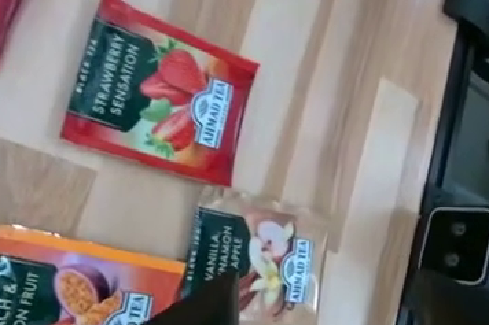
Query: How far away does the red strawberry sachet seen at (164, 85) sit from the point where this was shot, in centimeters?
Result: Approx. 19.6 centimeters.
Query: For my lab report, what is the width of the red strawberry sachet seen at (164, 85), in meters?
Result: Approx. 0.072 meters.
